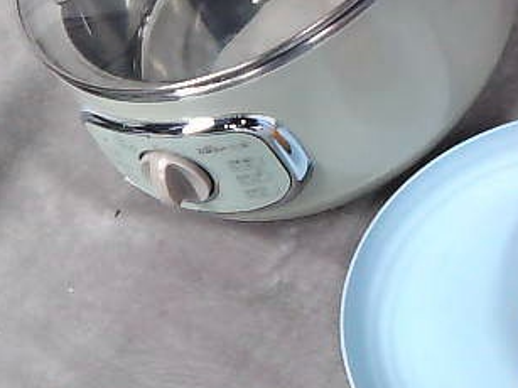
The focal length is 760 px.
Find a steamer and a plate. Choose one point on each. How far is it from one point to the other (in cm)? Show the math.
Steamer: at (385, 73), depth ≈ 34.2 cm
Plate: at (436, 344), depth ≈ 37.6 cm
Gap in the image plane ≈ 12.9 cm
Depth gap = 37.6 − 34.2 = 3.4 cm
Total distance = √(gap in the image plane² + depth gap²) = √(12.9² + 3.4²) = 13.3 cm
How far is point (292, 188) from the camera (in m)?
0.385
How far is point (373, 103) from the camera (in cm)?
35.2
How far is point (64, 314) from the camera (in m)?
0.498
